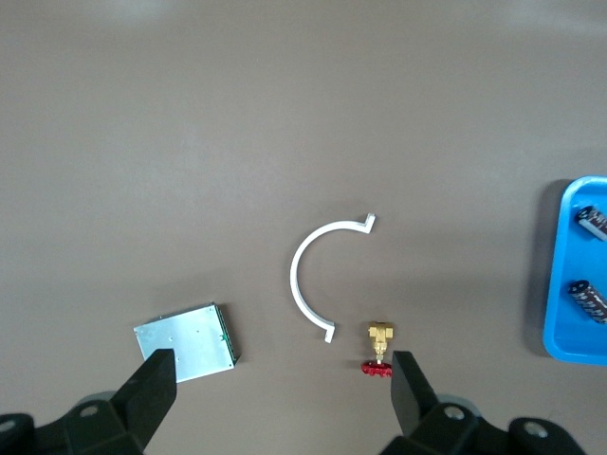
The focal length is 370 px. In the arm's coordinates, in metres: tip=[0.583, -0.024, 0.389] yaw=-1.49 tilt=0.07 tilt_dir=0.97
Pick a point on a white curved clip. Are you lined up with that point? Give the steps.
White curved clip: pixel (357, 227)
Spot straight below the gripper: (314, 261)
Offset right in the image ≈ 0.062 m
Offset up in the image ≈ 0.052 m
Image right, in the arm's axes = (cos(yaw), sin(yaw)) = (cos(-1.49), sin(-1.49)) = (0.081, -0.997)
Image up, in the arm's axes = (-sin(yaw), cos(yaw)) = (0.997, 0.081)
Move = offset right × image right + offset up × image up = 0.062 × (0.081, -0.997) + 0.052 × (0.997, 0.081) = (0.057, -0.058) m
Goal = tip + move = (0.583, -0.024) + (0.057, -0.058) = (0.640, -0.082) m
Length of the move = √(0.057² + (-0.058)²) = 0.081 m
Lined up (within 0.02 m)? 0.081 ≥ 0.02, so no
